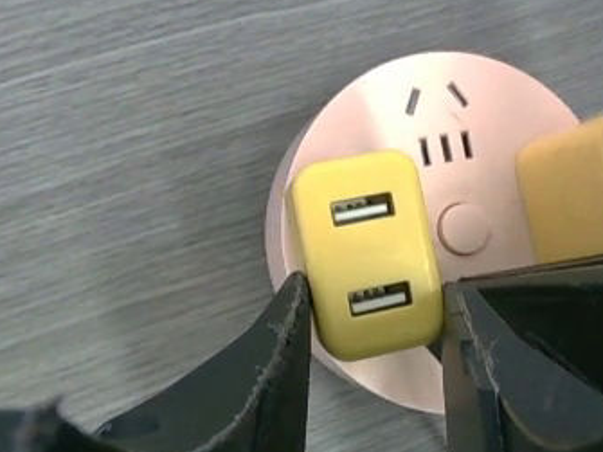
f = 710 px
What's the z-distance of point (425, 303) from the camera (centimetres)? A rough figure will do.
14 centimetres.

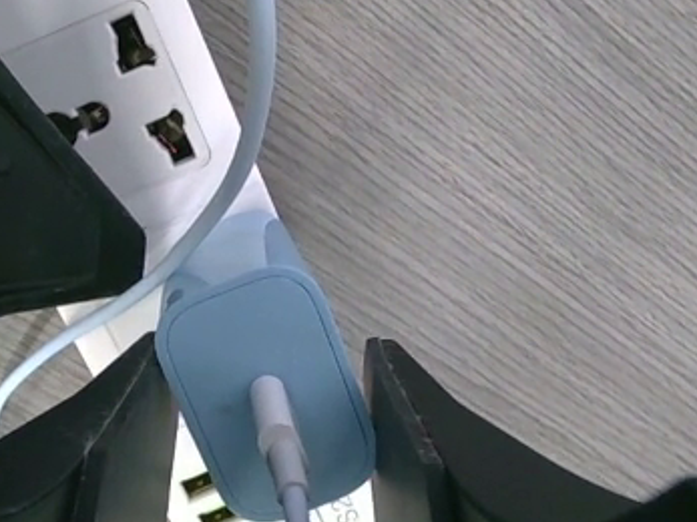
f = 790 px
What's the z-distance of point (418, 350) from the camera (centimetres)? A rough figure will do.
21 centimetres.

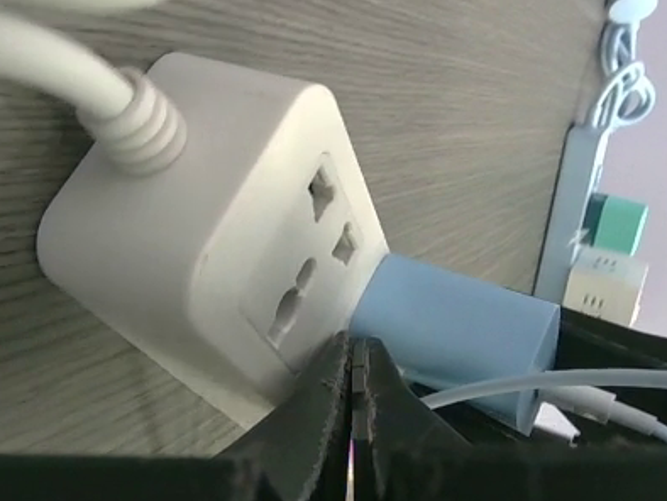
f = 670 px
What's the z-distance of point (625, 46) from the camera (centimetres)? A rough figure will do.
56 centimetres.

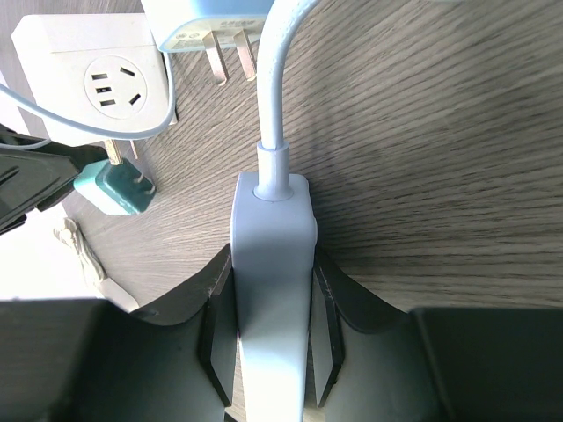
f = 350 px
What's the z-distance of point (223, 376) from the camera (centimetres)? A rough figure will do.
8 centimetres.

